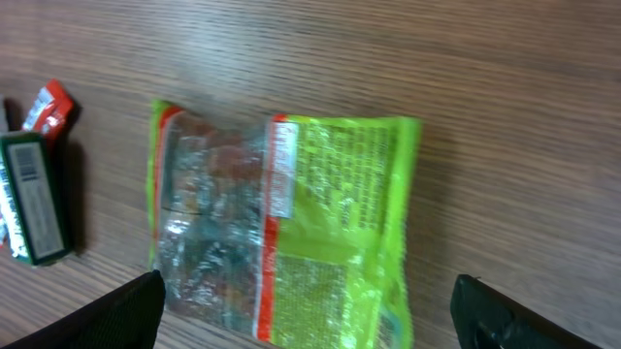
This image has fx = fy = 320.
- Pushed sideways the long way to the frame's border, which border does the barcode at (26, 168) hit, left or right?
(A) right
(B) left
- (A) right
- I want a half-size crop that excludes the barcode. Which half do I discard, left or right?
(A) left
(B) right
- (A) left
